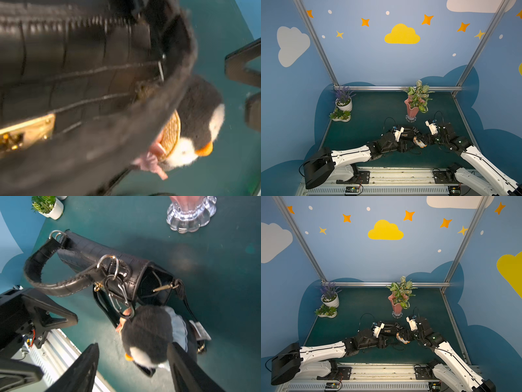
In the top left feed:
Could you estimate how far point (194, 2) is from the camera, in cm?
~37.5 cm
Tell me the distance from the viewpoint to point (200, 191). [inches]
~10.9 in
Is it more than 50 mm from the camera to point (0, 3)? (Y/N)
Y
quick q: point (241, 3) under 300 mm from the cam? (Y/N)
N
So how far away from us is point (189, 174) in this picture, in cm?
~27.7 cm
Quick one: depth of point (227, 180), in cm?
~30.6 cm
